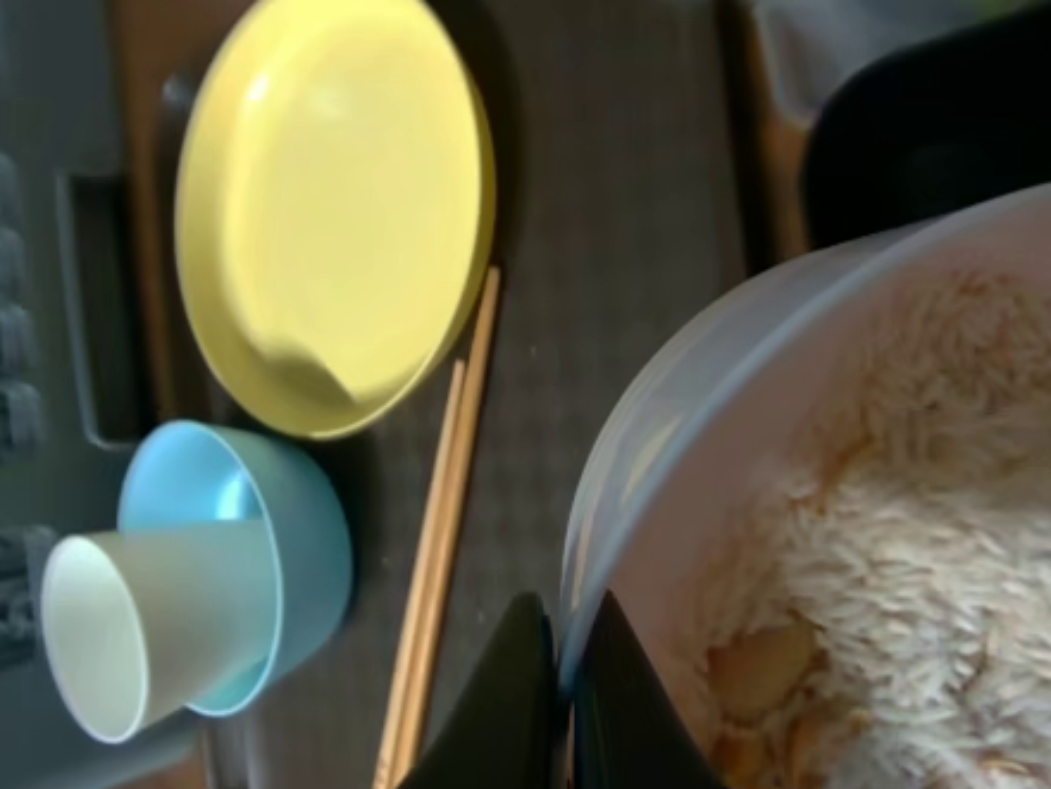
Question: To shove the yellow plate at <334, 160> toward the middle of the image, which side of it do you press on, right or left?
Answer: Left.

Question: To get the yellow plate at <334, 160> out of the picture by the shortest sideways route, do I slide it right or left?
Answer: Left.

